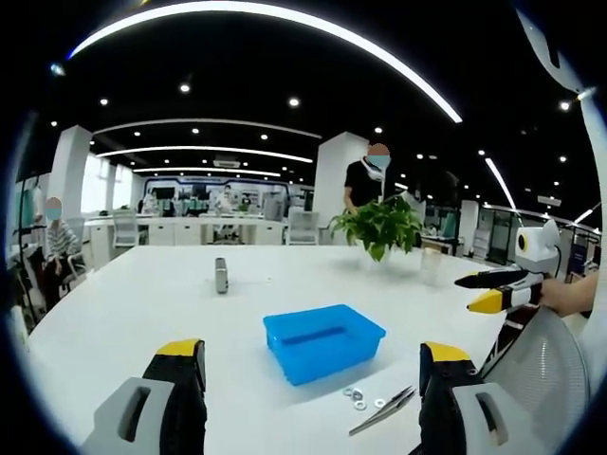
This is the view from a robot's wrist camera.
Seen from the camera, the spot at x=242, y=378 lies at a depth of 21.9cm.
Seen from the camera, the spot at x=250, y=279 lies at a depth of 61.0cm.
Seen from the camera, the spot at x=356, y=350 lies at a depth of 26.0cm.
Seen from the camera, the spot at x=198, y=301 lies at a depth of 40.8cm.
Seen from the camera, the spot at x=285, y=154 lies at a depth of 472.7cm.
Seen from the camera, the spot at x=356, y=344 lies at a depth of 25.7cm.
